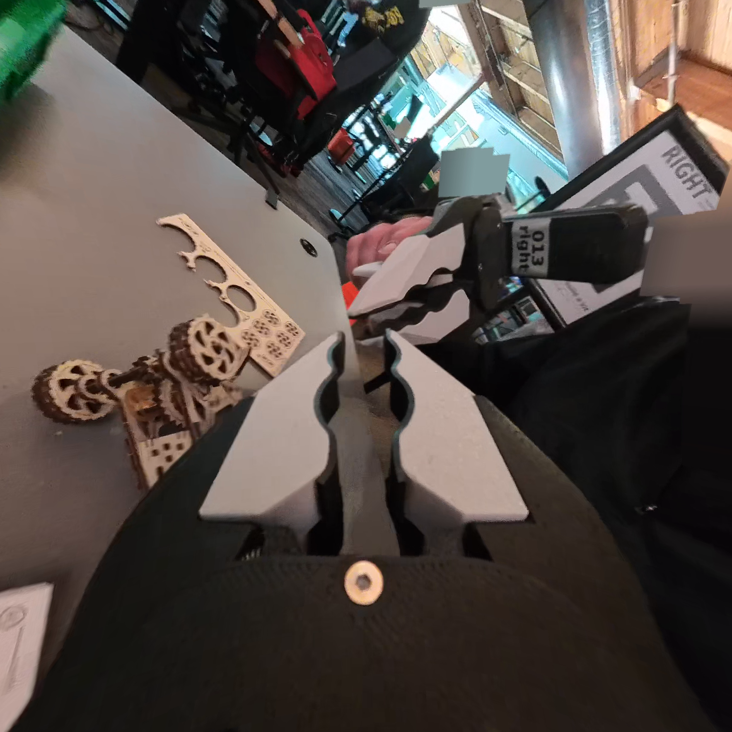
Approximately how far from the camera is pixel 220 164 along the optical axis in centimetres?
41.7

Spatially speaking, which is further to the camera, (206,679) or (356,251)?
(356,251)

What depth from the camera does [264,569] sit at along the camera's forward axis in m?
0.051

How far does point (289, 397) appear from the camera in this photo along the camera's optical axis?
0.306 ft

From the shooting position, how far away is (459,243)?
19.6 cm

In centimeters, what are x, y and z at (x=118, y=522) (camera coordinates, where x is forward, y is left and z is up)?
(15.8, 12.6, -7.9)

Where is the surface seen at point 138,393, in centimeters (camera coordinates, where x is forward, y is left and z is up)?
(16.6, 12.1, -1.4)

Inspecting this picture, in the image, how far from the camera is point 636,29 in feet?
10.399

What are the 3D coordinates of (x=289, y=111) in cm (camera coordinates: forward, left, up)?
(151.8, 37.5, 124.6)

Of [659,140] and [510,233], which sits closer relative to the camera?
[510,233]

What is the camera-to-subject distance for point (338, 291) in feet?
1.629

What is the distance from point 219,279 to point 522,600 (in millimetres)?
329

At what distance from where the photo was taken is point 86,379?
15.8 cm

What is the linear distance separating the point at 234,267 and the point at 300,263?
139 mm

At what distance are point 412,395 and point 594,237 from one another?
179 mm

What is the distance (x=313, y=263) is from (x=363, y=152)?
5.036 metres

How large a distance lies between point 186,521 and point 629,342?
1.500ft

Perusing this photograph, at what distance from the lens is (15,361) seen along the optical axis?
0.159 metres

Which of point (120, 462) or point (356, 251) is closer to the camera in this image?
point (120, 462)

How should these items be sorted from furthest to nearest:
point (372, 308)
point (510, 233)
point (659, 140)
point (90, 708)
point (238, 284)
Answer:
1. point (659, 140)
2. point (238, 284)
3. point (510, 233)
4. point (372, 308)
5. point (90, 708)

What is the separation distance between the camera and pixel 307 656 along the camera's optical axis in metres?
0.042

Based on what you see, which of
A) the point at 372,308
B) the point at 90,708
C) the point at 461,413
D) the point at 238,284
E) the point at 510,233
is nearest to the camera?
the point at 90,708
